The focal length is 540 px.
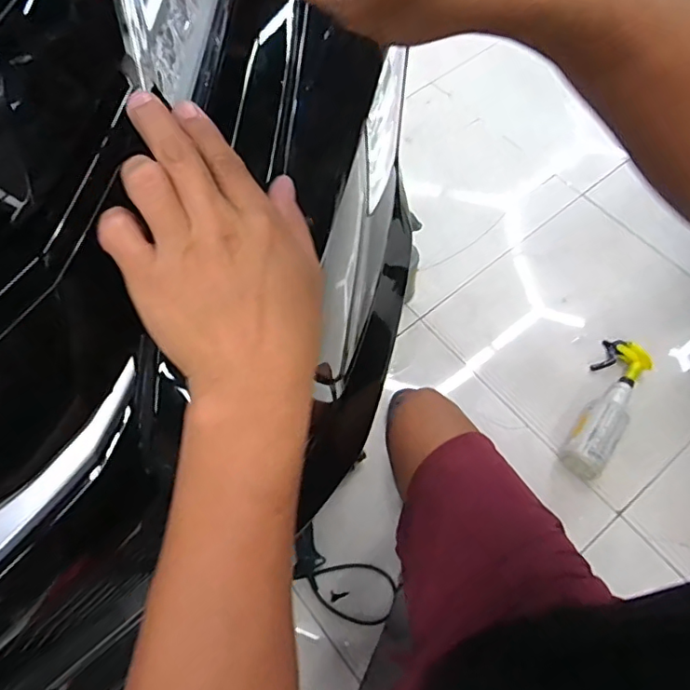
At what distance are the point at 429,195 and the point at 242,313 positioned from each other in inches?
56.58

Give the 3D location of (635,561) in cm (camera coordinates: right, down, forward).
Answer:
(58.6, 43.7, 109.4)

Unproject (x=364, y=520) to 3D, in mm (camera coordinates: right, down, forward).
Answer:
(40, 357, 1106)

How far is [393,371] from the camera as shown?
4.137 feet

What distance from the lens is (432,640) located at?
593mm

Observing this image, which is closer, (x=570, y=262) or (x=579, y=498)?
(x=579, y=498)

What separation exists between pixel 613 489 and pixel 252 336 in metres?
1.079

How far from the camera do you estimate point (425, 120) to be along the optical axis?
1475 millimetres

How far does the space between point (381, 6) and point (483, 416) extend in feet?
3.557

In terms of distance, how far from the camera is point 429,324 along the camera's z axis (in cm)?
130.2

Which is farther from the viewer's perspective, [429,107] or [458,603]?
[429,107]

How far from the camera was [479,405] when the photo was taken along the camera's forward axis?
1225 millimetres

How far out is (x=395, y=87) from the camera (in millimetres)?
610

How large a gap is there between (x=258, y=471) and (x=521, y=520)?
0.464 meters

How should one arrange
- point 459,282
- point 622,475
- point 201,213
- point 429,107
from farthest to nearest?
point 429,107 → point 459,282 → point 622,475 → point 201,213

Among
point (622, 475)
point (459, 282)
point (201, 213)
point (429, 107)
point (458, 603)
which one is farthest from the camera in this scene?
point (429, 107)

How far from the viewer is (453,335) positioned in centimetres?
129.9

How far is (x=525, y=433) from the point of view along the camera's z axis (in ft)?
3.908

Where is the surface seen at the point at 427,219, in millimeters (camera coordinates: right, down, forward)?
(247, -376, 1620)

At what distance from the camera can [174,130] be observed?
0.260 metres

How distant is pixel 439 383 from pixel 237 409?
3.432 ft

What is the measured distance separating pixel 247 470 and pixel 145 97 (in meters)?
0.191
